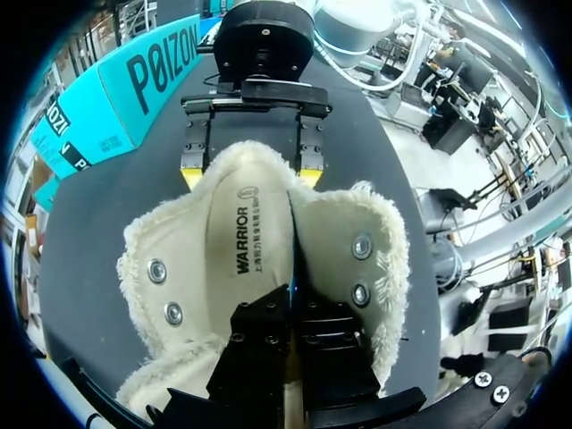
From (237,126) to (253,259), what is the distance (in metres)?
0.186

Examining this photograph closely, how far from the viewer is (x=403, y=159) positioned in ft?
4.491

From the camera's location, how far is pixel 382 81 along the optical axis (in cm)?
146.1

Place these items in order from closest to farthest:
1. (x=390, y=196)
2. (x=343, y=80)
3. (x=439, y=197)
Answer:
(x=390, y=196)
(x=343, y=80)
(x=439, y=197)

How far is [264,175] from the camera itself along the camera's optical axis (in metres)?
0.141

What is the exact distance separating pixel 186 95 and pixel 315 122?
0.260m

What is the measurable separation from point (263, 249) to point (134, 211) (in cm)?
16.1

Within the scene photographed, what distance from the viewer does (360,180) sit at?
0.215 meters

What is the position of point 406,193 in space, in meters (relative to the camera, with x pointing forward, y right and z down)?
(0.223, 0.157, -0.036)

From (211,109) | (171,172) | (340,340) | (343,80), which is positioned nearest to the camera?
(340,340)

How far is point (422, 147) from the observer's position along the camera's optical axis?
1.544m

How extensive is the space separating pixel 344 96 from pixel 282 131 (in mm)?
191

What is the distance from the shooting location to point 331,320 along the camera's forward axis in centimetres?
7.2

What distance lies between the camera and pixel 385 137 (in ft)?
0.881

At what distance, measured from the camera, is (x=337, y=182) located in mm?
207

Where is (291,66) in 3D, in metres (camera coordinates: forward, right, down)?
(0.116, 0.000, -0.124)

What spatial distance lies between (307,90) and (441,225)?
100.8 centimetres

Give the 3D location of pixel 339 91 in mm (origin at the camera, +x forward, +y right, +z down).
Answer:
(311, 97, -260)

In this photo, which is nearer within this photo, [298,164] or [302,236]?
[302,236]

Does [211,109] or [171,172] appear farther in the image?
[171,172]

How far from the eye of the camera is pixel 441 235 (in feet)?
2.412

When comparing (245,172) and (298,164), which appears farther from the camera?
(298,164)

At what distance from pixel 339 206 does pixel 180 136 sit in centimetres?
23.5
